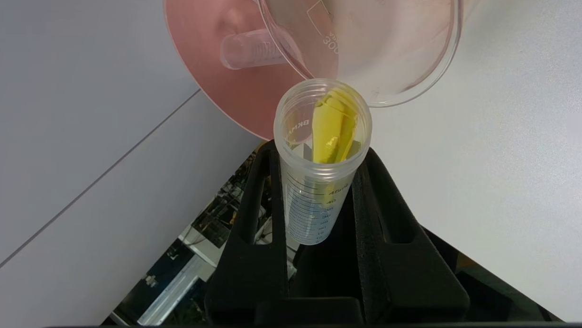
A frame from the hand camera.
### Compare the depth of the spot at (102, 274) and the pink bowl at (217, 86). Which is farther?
spot at (102, 274)

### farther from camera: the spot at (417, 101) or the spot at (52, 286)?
spot at (52, 286)

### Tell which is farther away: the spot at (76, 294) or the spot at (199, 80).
spot at (76, 294)

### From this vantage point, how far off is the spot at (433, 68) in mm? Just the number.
106

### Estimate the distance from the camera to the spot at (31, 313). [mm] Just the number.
409

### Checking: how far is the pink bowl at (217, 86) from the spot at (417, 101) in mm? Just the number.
184

